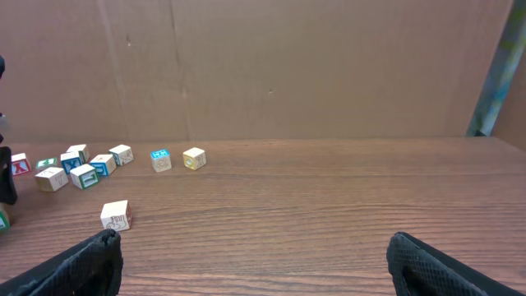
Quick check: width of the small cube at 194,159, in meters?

about 0.042 m

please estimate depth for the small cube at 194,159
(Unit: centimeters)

about 50.2 cm

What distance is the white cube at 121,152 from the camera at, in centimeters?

about 52.3 cm

